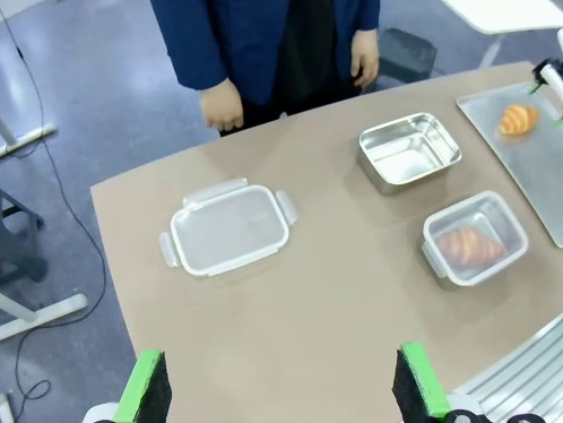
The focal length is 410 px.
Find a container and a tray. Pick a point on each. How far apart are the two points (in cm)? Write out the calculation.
Container: pixel (401, 152), depth ≈ 78.3 cm
Tray: pixel (549, 164), depth ≈ 80.0 cm
Offset across the image ≈ 38.2 cm
Depth offset = 80.0 − 78.3 = 1.7 cm
Straight-line distance = √(offset across the image² + depth offset²) = √(38.2² + 1.7²) = 38.2 cm
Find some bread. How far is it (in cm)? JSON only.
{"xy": [520, 118], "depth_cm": 79.7}
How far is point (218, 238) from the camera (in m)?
0.685
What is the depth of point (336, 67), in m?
0.832
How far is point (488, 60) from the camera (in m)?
1.349
